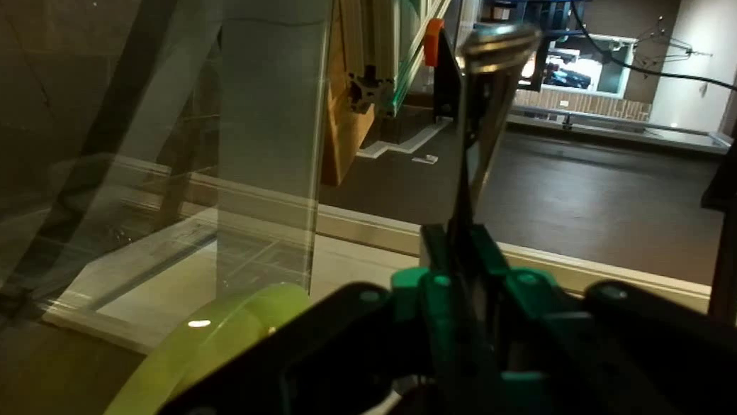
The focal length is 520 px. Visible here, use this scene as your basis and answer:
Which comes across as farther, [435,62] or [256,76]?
[435,62]

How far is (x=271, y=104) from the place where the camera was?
22.2 cm

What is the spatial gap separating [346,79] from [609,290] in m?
0.296

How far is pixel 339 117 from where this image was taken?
39.1 cm

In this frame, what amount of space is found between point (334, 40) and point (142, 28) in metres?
0.143

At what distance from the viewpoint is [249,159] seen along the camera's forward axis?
8.40 inches

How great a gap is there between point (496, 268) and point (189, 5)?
0.182 m

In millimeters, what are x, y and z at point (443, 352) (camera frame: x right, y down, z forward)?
(14, 26, 94)

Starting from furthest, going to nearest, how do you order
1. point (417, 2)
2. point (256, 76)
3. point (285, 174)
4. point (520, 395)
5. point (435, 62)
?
point (435, 62) > point (417, 2) > point (285, 174) > point (256, 76) > point (520, 395)

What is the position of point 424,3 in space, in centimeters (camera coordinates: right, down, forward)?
(4.4, -16.0, 40.7)

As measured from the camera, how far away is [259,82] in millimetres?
209

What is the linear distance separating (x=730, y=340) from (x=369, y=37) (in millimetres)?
295

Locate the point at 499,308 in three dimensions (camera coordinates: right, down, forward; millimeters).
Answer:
(33, 25, 131)

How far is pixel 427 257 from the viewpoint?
0.494ft

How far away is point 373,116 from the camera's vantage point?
0.473m

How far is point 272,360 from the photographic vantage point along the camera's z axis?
9.9 cm

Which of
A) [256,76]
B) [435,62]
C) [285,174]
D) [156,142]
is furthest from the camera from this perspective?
[435,62]

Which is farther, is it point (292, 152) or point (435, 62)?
point (435, 62)

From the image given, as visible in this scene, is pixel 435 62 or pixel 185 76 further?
pixel 435 62

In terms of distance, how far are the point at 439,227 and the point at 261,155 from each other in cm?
9.5

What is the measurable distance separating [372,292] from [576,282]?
152.4 cm

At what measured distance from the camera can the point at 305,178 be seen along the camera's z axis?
10.82 inches

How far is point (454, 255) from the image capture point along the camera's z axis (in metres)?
0.151
